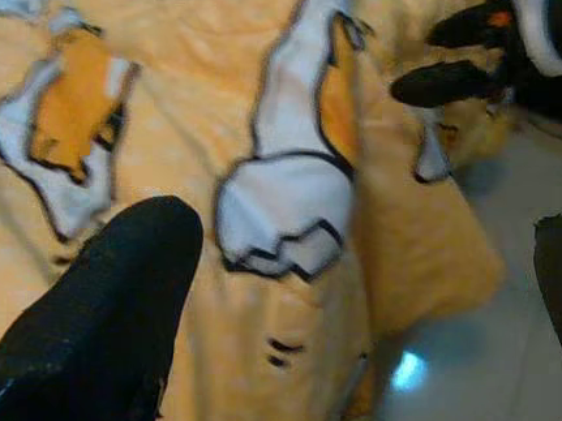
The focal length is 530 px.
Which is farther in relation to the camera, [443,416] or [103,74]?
[443,416]

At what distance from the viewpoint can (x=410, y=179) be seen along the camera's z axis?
0.466m

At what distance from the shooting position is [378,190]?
18.30 inches

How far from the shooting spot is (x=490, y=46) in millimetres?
346

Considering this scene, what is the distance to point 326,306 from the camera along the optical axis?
38.4 centimetres

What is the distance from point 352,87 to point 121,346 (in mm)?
345

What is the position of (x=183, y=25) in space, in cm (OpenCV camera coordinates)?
(-7.9, -15.0, 43.2)

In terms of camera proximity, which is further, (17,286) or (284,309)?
(284,309)

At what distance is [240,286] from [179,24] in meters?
0.229

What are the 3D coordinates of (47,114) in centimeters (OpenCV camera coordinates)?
(-17.7, -7.4, 41.8)

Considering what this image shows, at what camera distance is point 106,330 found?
67mm

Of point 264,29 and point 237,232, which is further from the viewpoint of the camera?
point 264,29

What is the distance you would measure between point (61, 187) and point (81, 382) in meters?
0.330

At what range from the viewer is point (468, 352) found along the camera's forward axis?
0.889 meters

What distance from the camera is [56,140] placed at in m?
0.398

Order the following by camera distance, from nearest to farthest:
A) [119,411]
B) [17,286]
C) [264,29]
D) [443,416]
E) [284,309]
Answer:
[119,411] < [17,286] < [284,309] < [264,29] < [443,416]

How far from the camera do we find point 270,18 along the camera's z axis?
1.363ft

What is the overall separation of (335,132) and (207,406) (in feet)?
0.649

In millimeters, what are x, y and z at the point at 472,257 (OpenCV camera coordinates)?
(189, 47, 514)

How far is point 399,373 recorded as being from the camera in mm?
878

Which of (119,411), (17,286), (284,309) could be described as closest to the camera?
(119,411)

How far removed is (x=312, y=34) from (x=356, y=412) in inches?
15.72

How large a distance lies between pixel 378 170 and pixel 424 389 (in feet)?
1.776
